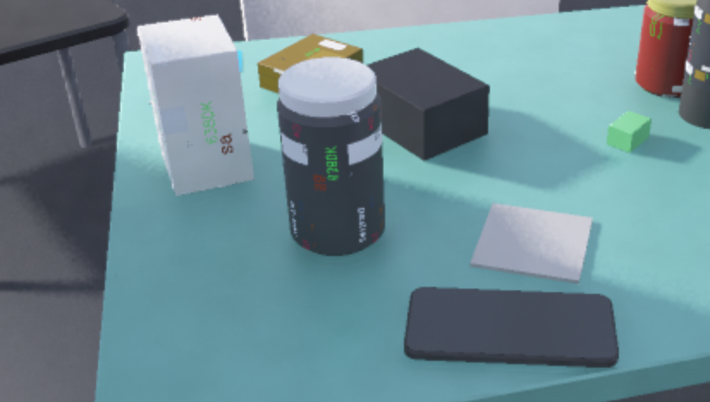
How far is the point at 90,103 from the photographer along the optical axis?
8.243 ft

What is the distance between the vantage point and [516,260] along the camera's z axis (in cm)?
70.6

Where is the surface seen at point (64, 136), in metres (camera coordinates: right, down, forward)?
(-0.709, -0.160, 2.374)

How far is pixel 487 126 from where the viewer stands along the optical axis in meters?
0.866

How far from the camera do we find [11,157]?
7.555 feet

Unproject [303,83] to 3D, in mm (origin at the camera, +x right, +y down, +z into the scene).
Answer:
(-36, -85, 670)

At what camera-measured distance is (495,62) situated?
1.000m

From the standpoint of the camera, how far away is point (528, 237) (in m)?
0.728

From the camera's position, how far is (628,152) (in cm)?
83.3

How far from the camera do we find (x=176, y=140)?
2.561ft

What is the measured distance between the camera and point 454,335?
63.3 cm

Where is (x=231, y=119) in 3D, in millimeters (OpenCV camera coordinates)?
(-102, -68, 786)
